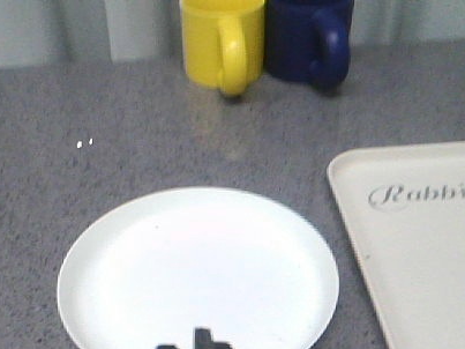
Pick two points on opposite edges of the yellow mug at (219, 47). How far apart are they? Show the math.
Actual span ≈ 8.3 cm
Endpoints: (184, 47), (262, 47)
Span in pixels = 262 - 184 = 78 px
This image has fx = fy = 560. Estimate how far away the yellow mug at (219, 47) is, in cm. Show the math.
Distance = focal length × actual span / span in pixels = 560 × 8.3 / 78 = 59.6 cm
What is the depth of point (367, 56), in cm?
64.2
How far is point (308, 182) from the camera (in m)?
0.473
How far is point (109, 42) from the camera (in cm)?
67.7
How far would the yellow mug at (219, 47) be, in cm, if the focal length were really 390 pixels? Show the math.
Distance = focal length × actual span / span in pixels = 390 × 8.3 / 78 = 41.5 cm
